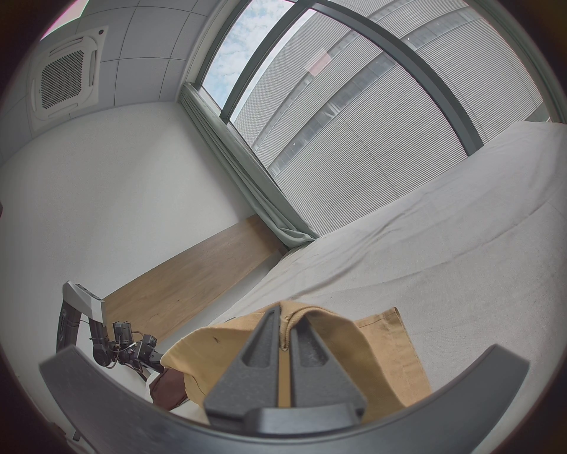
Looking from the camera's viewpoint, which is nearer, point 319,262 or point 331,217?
point 319,262

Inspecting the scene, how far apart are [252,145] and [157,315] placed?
152.8 centimetres

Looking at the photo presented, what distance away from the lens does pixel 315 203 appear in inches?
46.22

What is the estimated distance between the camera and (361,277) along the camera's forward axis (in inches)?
15.44

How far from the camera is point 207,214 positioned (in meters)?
1.185

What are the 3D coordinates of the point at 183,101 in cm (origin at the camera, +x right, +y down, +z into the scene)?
(-125.5, -158.2, 138.0)

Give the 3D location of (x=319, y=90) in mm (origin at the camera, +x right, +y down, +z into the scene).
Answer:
(254, -966, 844)

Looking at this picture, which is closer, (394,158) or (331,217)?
(394,158)

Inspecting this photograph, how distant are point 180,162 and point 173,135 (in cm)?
41.7

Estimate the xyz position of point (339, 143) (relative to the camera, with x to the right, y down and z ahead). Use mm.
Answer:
(380, -563, 916)

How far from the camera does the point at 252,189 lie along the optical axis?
4.228ft

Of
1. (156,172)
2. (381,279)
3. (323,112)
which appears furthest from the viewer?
(156,172)

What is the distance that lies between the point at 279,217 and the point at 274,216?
43mm

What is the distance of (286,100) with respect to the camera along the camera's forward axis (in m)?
1.006

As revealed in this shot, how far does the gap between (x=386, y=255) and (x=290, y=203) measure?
3.217 feet

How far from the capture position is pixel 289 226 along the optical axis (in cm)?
127.3

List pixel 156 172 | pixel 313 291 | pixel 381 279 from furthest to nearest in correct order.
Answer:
pixel 156 172 → pixel 313 291 → pixel 381 279

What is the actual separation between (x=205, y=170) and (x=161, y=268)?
0.961 meters

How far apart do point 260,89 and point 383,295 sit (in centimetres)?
166.7

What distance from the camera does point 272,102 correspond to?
1.080m

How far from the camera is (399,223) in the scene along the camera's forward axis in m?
0.495

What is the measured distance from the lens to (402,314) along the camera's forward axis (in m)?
0.200

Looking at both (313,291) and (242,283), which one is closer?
(313,291)
